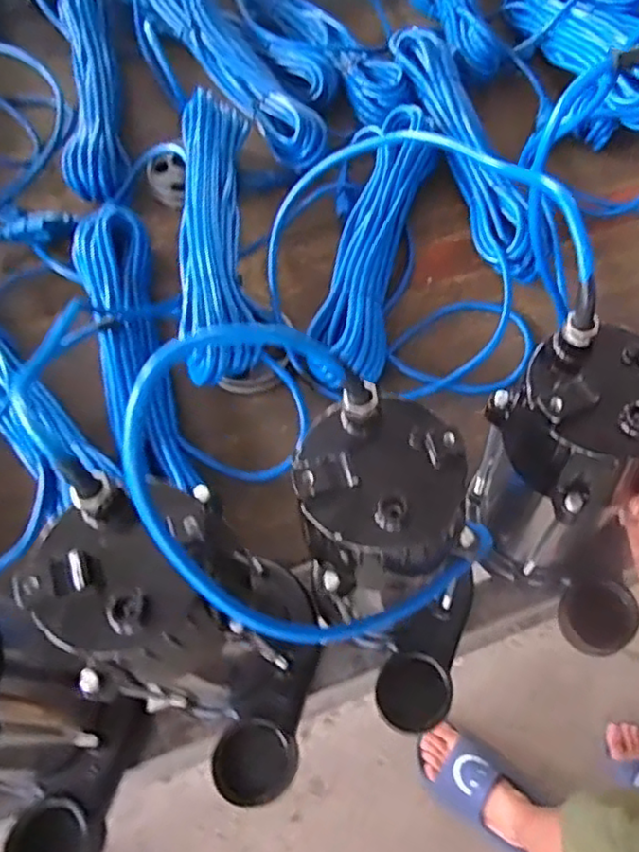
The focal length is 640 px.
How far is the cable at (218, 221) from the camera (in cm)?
61.9
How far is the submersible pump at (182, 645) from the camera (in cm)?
37.1
